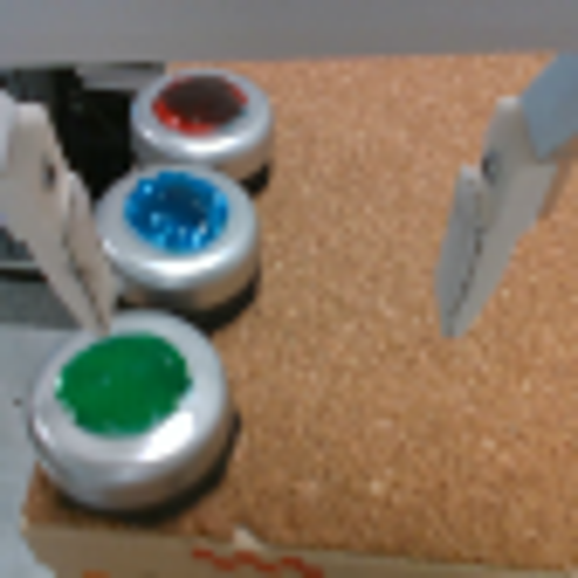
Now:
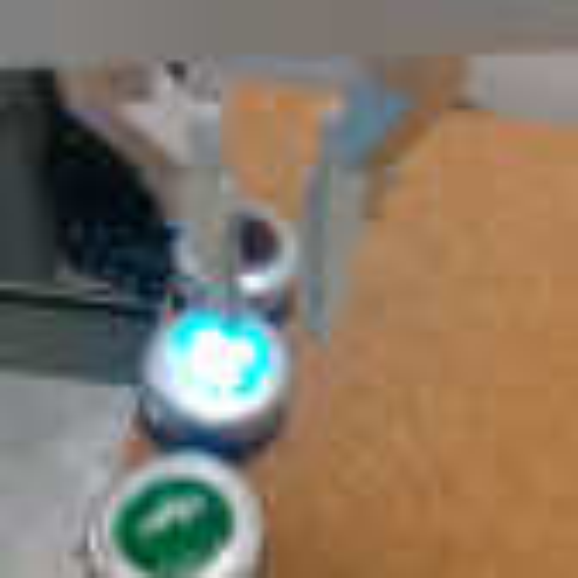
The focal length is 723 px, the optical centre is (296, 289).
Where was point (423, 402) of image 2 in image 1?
[412, 271]
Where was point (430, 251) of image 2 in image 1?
[419, 123]
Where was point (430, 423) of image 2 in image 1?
[420, 291]
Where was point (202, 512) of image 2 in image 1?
[156, 368]
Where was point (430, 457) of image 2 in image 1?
[420, 324]
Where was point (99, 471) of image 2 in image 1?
hidden
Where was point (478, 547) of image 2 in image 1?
[474, 411]
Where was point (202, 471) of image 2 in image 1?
[157, 327]
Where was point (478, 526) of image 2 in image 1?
[474, 390]
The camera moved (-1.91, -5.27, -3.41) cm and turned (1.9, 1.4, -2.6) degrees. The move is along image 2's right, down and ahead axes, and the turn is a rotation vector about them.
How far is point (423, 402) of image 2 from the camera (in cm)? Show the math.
Match in image 1: (412, 271)
Lens distortion: small
Without the rotation = (412, 271) rotated by (-1.9, -1.4, 2.6) degrees = (394, 300)
Shift in y = 300 - 402 = -102 px
Pixels from centre = 300 - 289 = 11 px
Depth = (focal length * move down - pixels from centre * move ahead) / shift = (723 * (-5.27) - 11 * (-3.41)) / (-102) = (-3810.21 - (-37.51)) / (-102) = -3772.7 / (-102) = 37.0 cm
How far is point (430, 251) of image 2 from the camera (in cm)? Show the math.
Match in image 1: (419, 123)
Lens distortion: small
Without the rotation = (419, 123) rotated by (-1.9, -1.4, 2.6) degrees = (407, 154)
Shift in y = 154 - 251 = -97 px
Pixels from centre = 154 - 289 = -135 px
Depth = (focal length * move down - pixels from centre * move ahead) / shift = (723 * (-5.27) - (-135) * (-3.41)) / (-97) = (-3810.21 - 460.35) / (-97) = -4270.56 / (-97) = 44.0 cm
